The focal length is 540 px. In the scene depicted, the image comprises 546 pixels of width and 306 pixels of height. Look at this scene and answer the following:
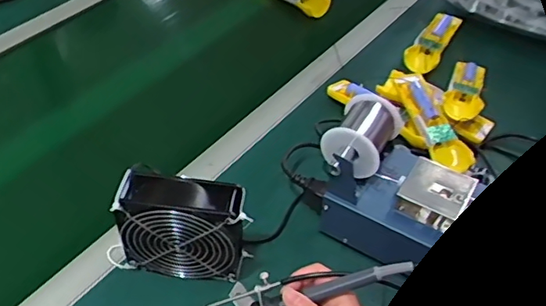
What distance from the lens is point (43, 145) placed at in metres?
1.03

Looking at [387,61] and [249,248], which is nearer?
[249,248]

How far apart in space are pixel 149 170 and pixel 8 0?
631 mm

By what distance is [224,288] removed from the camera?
0.57 m

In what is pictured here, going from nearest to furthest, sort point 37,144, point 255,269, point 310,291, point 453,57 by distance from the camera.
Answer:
point 310,291 < point 255,269 < point 453,57 < point 37,144

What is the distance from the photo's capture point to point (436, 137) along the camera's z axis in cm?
65.7

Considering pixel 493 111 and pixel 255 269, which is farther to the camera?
pixel 493 111

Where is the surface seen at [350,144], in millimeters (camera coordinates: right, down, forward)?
(79, -8, 544)

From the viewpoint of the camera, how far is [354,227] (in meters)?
0.57

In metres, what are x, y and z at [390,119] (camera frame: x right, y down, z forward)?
(0.126, -0.035, 0.571)

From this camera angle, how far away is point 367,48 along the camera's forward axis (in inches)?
35.94

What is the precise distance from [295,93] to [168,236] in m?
0.31

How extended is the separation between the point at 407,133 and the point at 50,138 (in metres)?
0.70

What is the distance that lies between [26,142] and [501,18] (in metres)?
0.84

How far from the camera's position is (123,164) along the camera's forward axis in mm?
1151

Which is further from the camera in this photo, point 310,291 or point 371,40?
point 371,40

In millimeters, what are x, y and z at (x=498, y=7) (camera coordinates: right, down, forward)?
(344, -222, 816)

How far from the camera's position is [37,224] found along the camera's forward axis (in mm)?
764

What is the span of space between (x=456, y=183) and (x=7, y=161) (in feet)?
2.53

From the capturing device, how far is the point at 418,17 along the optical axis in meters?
0.88

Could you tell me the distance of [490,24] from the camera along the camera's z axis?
33.19 inches

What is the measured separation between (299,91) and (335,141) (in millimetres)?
216

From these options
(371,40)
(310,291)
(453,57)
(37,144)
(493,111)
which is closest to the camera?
(310,291)
